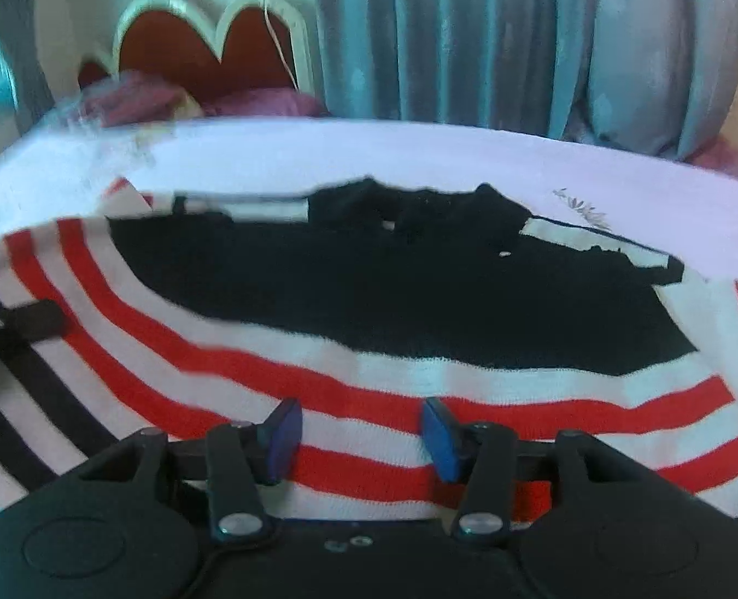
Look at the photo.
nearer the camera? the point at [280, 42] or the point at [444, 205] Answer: the point at [444, 205]
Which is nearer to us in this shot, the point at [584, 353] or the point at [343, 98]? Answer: the point at [584, 353]
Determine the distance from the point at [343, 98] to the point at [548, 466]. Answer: roughly 61.0 inches
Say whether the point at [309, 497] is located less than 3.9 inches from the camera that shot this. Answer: no
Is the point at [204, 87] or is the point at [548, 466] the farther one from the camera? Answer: the point at [204, 87]
